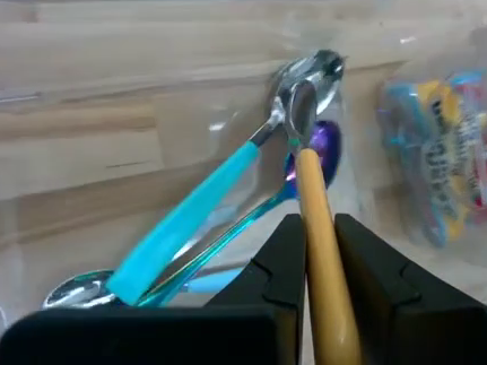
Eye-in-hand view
How much length does the blue-green handle at pixel (148, 259) have? Answer: 10.9 cm
For this image, determine the depth of the blue-green handle at pixel (148, 259). Answer: 19.4 cm
I need to know which is nearer the camera, the spoon at pixel (325, 142) or the yellow handle at pixel (336, 342). Answer: the yellow handle
